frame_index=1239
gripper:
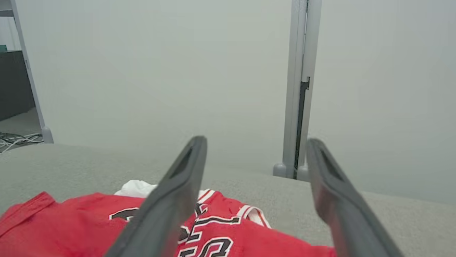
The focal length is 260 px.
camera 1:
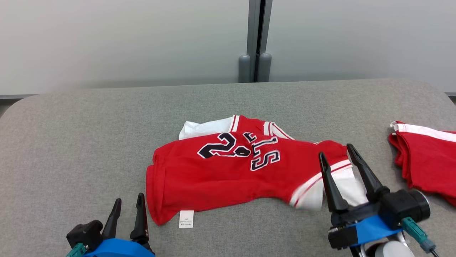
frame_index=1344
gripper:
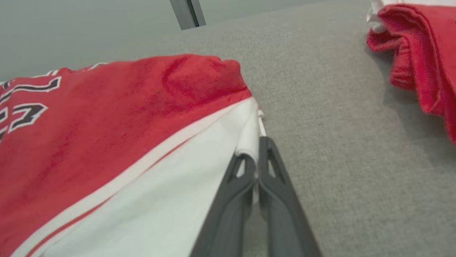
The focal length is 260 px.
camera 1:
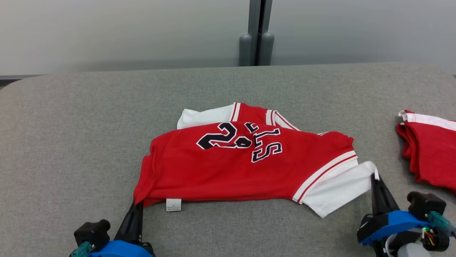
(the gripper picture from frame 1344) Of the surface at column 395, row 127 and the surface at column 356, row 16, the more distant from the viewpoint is the surface at column 356, row 16.
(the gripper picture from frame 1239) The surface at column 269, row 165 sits 76.8 cm from the camera.
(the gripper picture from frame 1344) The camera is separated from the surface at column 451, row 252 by 9.8 cm.
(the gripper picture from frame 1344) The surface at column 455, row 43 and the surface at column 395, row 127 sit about 5.5 cm from each other.
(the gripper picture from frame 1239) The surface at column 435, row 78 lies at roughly 54.9 cm from the camera.
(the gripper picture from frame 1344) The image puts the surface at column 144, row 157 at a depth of 15.8 cm.
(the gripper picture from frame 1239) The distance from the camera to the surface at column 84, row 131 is 98.5 cm.
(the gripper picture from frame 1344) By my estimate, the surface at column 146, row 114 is 17.1 cm from the camera.
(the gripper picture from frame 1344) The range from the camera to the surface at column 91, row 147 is 16.8 cm.
